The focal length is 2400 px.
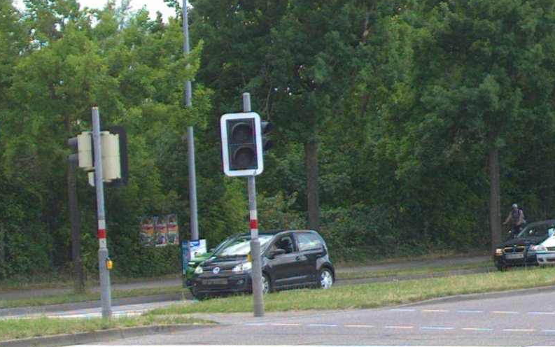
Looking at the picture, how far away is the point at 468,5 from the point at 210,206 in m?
9.67

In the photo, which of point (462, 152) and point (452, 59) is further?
point (462, 152)

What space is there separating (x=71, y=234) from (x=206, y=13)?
24.4 ft

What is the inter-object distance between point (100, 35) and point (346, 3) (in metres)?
9.63

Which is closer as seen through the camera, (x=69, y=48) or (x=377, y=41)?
(x=69, y=48)

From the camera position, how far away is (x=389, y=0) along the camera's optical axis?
6423 cm

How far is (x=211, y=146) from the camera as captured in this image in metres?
69.6

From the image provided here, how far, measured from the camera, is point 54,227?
63738 mm

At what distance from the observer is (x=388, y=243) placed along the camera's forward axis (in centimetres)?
7659

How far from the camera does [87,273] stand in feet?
211

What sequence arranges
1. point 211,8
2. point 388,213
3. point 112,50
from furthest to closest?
point 388,213 → point 211,8 → point 112,50

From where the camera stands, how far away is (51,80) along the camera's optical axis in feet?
181

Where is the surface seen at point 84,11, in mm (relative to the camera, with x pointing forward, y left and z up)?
(56248, 4479, 3740)

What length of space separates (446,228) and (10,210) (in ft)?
68.9

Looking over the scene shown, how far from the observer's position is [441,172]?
7847 cm

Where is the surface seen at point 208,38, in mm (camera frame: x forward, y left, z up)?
(58063, 1646, 3236)

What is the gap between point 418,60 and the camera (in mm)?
64650

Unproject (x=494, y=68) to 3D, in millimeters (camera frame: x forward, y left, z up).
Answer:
(71727, -6488, 3111)

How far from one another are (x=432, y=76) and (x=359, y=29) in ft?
39.4

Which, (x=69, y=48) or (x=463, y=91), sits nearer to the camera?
(x=69, y=48)

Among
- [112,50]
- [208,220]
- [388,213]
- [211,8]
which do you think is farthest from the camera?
[388,213]

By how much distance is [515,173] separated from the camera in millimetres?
73398

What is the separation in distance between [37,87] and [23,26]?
279cm
